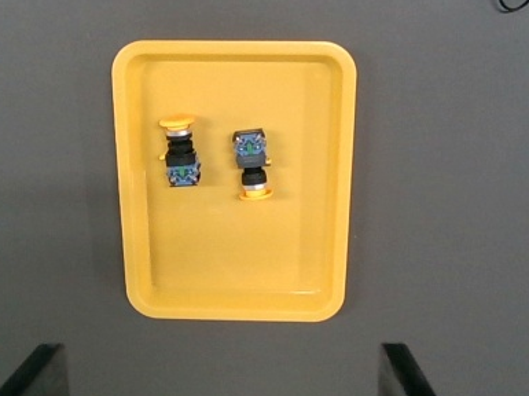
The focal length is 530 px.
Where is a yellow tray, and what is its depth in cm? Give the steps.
Location: (133, 256)
Edge pixels: (231, 320), (234, 42)
Size in pixels = sqrt((234 - 231)**2 + (320 - 42)**2) = 278 px
Physical size ~ 33.5 cm
Distance = focal length * physical size / size in pixels = 530 * 33.5 / 278 = 63.9 cm
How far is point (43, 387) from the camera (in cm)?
13.4
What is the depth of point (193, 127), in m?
0.620
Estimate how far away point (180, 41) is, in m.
0.570
